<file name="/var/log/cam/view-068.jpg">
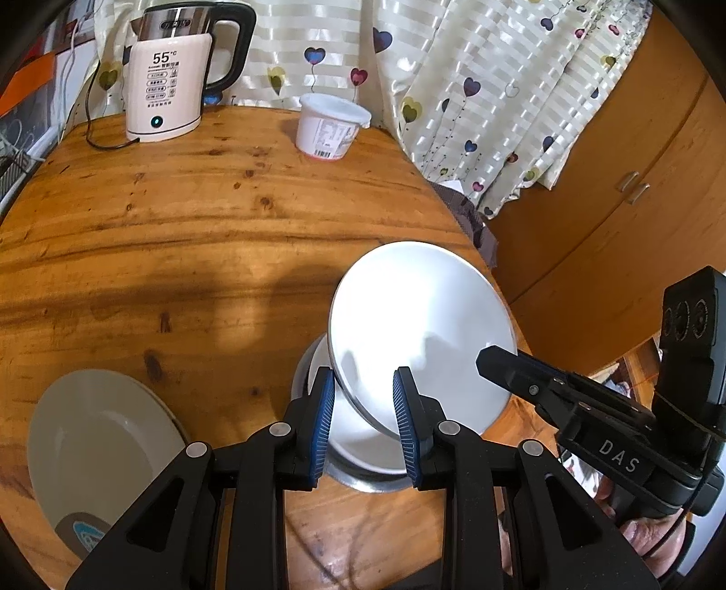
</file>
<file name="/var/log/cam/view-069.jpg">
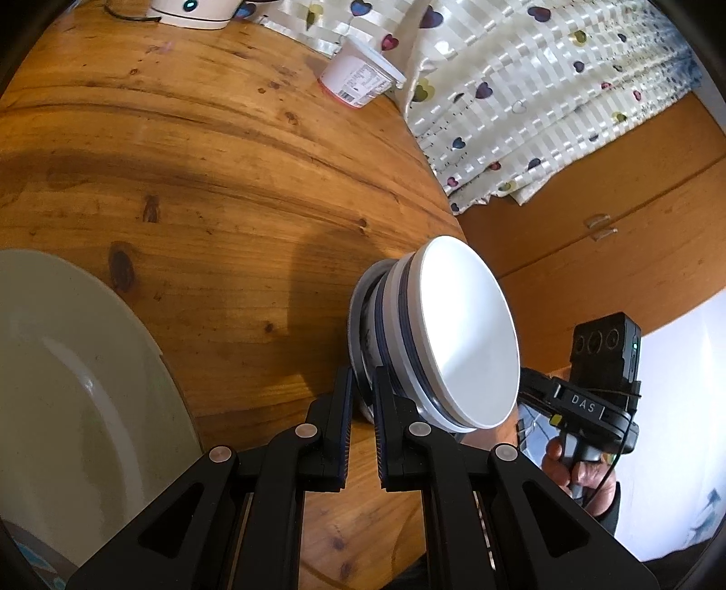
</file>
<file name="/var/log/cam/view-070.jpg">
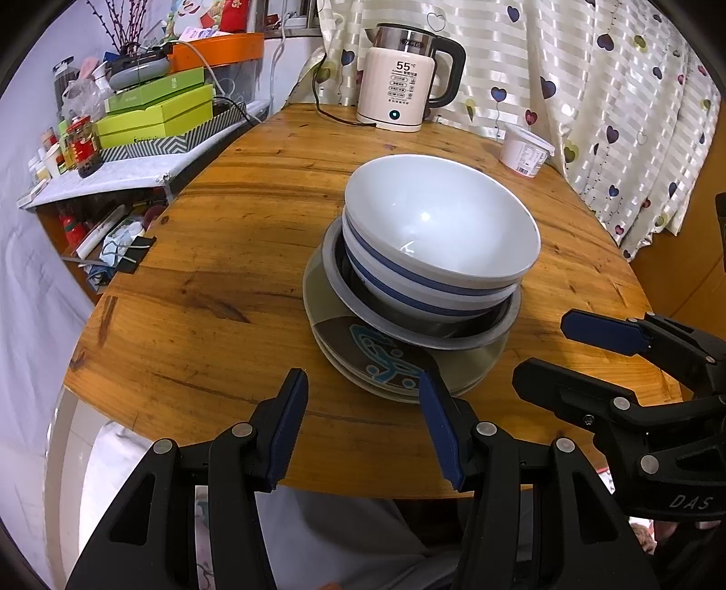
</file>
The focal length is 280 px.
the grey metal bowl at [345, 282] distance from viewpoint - 146 millimeters
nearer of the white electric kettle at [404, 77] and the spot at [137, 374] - The spot at [137, 374]
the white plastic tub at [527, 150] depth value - 417 millimeters
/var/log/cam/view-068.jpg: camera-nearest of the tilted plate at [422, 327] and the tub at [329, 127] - The tilted plate
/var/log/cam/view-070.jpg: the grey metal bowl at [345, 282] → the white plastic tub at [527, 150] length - 522 millimeters
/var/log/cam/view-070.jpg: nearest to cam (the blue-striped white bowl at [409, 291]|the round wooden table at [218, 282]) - The blue-striped white bowl
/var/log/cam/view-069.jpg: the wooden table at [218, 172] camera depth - 154 millimeters
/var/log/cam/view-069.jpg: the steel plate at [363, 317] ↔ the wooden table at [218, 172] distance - 136 millimeters
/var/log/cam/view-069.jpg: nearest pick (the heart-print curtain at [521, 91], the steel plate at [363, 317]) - The steel plate
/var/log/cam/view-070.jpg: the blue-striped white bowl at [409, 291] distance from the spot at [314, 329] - 66 millimeters
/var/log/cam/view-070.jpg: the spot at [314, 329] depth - 162 millimeters
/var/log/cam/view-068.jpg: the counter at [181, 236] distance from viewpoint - 238 millimeters
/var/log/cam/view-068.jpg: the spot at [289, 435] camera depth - 77 millimeters
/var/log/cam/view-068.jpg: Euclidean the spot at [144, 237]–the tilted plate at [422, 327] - 280 millimeters
